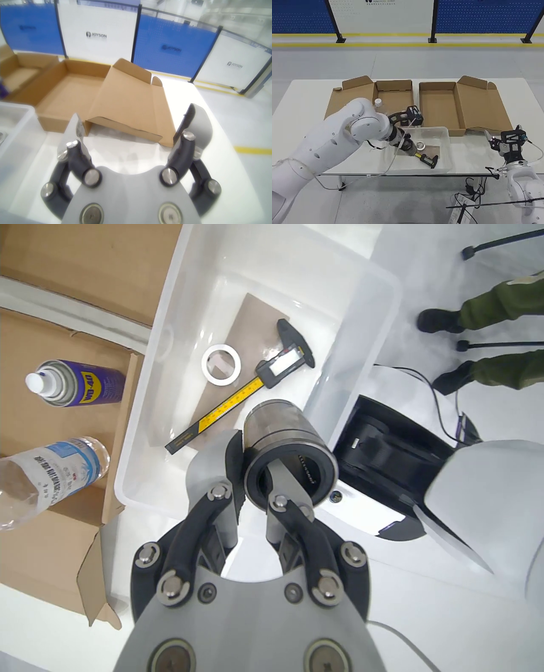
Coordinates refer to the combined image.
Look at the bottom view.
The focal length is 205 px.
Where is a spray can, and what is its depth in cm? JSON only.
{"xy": [72, 383], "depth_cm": 17.3}
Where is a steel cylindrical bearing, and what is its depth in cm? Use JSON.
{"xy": [286, 445], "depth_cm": 11.1}
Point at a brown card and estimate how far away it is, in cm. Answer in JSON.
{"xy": [251, 321], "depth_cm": 25.6}
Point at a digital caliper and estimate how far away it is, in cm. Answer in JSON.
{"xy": [254, 380], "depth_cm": 26.6}
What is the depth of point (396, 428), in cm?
75.1
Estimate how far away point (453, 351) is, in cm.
97.6
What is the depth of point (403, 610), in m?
1.372
